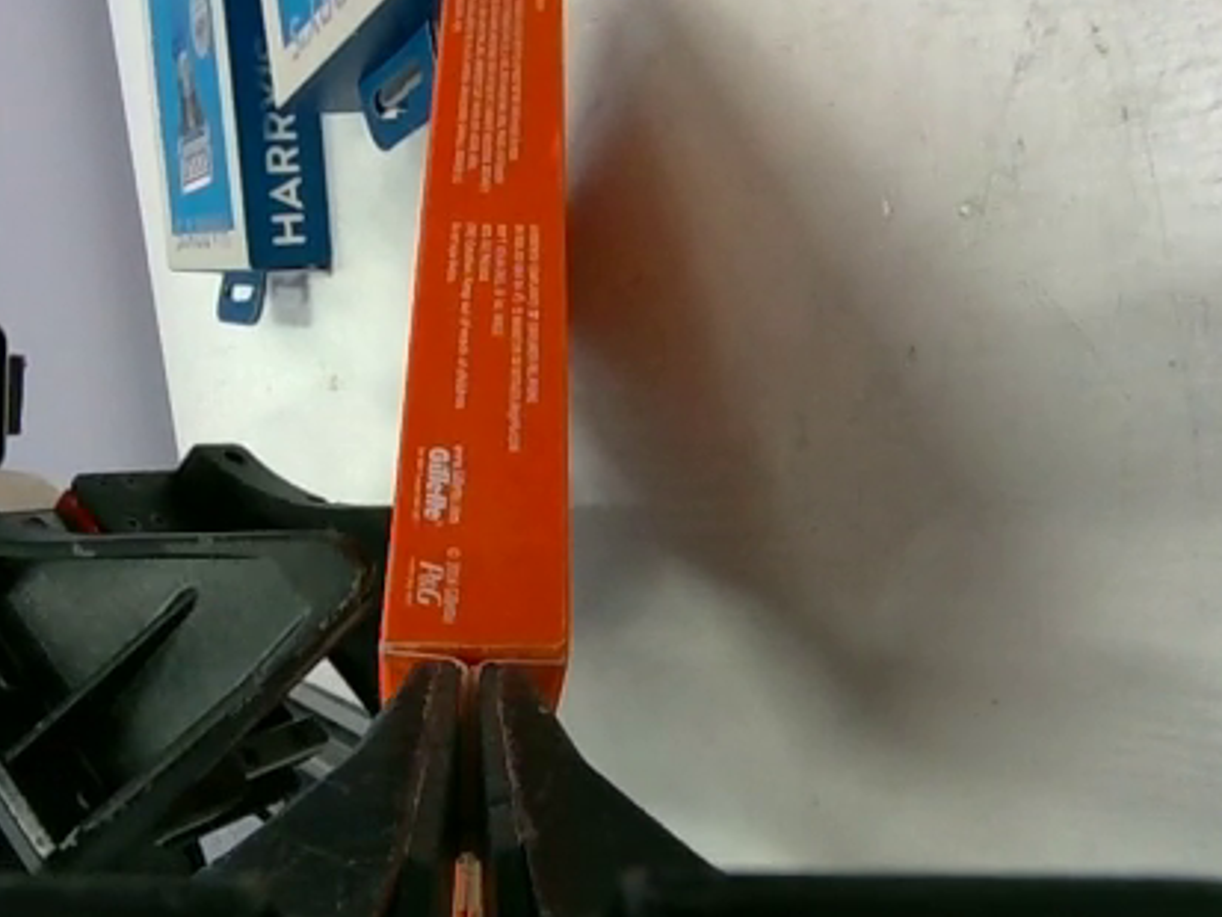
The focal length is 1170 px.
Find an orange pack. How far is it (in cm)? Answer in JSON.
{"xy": [483, 480], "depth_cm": 16.5}
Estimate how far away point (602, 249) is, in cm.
28.9
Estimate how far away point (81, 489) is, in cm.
31.1
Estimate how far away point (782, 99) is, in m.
0.227
